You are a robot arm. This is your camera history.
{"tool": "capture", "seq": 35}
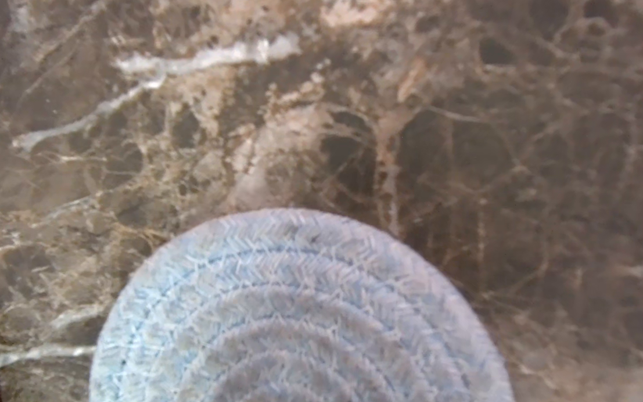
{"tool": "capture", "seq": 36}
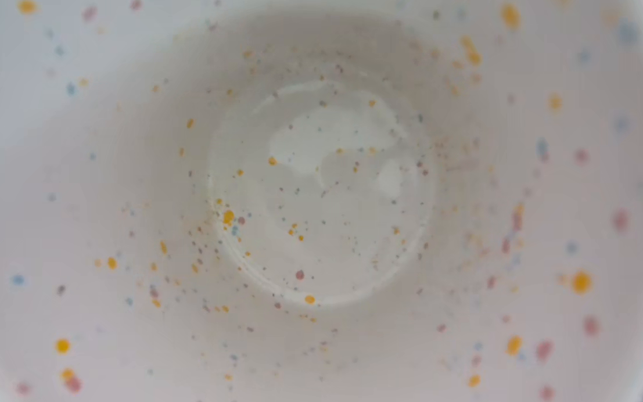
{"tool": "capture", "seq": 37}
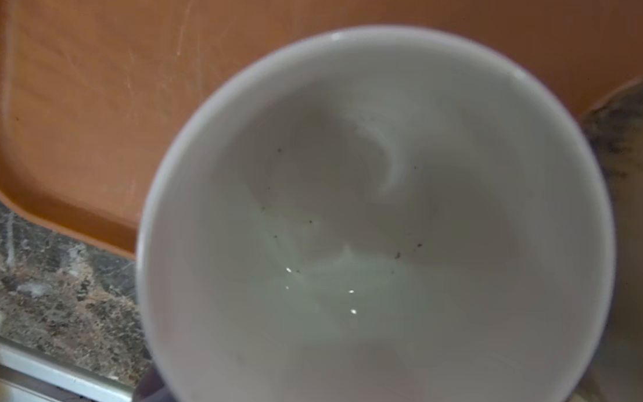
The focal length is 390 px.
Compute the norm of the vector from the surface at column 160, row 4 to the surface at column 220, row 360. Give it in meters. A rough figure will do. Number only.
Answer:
0.12
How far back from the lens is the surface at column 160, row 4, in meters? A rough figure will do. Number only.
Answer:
0.14
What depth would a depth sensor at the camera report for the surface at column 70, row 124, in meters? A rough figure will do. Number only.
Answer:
0.15
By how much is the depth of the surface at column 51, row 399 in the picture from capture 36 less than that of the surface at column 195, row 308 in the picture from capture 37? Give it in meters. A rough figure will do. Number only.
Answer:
0.03
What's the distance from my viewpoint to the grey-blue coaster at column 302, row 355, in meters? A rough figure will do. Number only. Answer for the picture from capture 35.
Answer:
0.09
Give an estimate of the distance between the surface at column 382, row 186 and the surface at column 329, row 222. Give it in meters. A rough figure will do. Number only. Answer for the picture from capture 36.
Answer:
0.02
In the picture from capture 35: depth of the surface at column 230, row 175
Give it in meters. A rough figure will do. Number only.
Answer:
0.10
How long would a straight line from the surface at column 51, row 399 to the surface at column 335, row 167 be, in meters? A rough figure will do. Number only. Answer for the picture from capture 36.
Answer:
0.10
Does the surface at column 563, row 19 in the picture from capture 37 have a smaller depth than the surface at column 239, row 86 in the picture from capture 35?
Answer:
no
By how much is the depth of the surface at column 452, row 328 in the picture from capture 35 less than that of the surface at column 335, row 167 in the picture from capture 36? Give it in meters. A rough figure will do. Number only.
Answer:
0.04
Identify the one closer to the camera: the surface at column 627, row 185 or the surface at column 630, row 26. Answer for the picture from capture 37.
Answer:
surface at column 627, row 185
